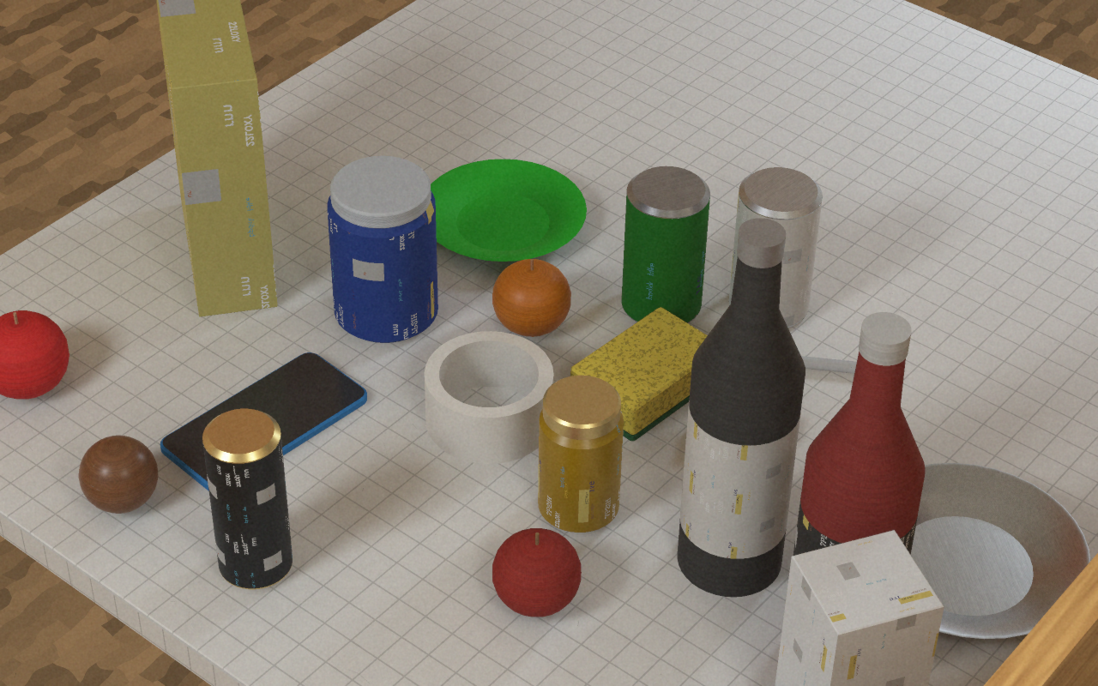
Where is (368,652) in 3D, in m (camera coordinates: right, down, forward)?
(-0.125, 0.215, 1.491)

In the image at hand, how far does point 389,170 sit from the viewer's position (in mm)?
1690

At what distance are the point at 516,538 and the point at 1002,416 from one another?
425mm

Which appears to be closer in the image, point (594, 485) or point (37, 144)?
point (594, 485)

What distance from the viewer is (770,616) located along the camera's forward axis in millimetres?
1522

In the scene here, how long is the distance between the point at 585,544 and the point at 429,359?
19.6 centimetres

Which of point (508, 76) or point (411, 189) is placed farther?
point (508, 76)

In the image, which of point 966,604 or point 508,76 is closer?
point 966,604

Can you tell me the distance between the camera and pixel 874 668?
1.30 meters

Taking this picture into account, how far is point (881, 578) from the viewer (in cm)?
130.0

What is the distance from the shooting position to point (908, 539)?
1.39 metres

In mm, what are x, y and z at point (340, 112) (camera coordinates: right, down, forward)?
(-191, -212, 1976)

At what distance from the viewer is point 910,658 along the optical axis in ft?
4.29

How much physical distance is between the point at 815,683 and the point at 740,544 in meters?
0.19

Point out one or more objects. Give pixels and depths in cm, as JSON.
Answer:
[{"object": "phone", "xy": [283, 395], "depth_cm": 167.5}]

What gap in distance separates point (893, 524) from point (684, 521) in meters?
0.20

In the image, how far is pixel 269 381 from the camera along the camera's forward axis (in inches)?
66.44

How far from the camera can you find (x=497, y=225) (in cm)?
184.7
